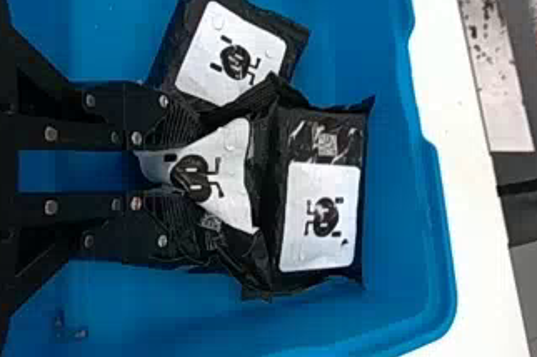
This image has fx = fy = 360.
**Would you say the white label at 235,52 is wider than 3 inches? Yes or no?**
No.

**How far away does the white label at 235,52 sit from the point where this was shot? Give it in inches. Tell me briefly.**
The distance between the lens and the white label at 235,52 is 8.7 inches.

